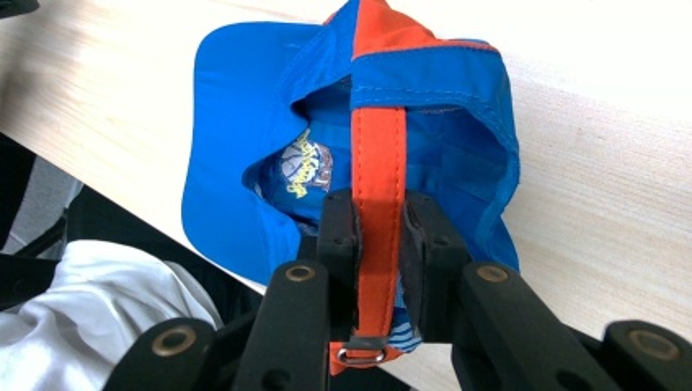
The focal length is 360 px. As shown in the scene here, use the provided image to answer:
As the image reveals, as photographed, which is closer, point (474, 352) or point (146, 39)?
point (474, 352)

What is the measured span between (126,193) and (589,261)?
13.85 inches

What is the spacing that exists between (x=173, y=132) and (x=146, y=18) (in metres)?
0.110

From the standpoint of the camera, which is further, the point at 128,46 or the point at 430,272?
the point at 128,46

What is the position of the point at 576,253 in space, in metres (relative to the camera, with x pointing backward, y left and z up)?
(-0.185, -0.122, -0.031)

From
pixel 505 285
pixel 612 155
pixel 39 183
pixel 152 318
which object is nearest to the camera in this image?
pixel 505 285

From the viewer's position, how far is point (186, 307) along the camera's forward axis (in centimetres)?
36.8

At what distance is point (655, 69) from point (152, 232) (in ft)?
1.458

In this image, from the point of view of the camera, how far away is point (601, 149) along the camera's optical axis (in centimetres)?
18.1

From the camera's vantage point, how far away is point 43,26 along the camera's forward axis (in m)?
0.369

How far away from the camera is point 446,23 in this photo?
0.694 feet

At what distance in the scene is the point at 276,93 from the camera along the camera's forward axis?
237 mm

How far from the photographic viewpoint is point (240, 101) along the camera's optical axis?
0.252 meters

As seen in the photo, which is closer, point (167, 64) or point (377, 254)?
point (377, 254)

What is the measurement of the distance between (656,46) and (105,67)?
1.354ft

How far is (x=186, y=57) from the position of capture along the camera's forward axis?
11.49 inches

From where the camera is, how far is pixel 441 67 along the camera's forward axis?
0.312 ft

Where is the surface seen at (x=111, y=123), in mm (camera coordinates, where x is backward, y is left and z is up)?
(-326, 216, 67)

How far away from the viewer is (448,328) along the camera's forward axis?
7.9cm

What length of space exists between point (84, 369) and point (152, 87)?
25.0 centimetres

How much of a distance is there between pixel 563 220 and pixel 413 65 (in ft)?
0.467

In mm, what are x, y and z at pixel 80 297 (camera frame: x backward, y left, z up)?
(-352, 265, -102)

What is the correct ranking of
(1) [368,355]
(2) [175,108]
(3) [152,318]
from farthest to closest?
(3) [152,318] → (2) [175,108] → (1) [368,355]
